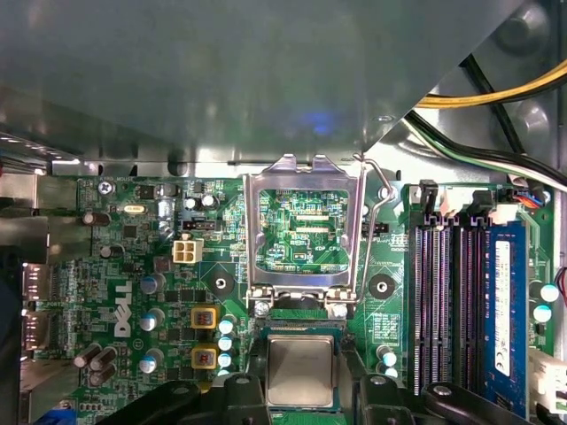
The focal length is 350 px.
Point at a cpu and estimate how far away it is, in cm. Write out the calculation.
Position in the image: (301, 370)
Edge pixels: (300, 407), (301, 334)
Span in the image = sqrt((301 - 300)^2 + (407 - 334)^2) = 73 px
True span ≈ 3.2 cm
Depth = focal length * true span / span in the image = 350 * 3.2 / 73 = 15.3 cm
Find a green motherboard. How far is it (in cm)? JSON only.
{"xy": [134, 265], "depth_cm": 16.5}
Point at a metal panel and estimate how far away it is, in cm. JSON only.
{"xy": [221, 71], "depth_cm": 7.0}
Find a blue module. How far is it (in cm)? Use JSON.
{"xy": [505, 311], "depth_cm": 14.0}
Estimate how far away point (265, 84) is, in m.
0.08
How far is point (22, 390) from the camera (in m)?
0.13
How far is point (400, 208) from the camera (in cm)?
16.4
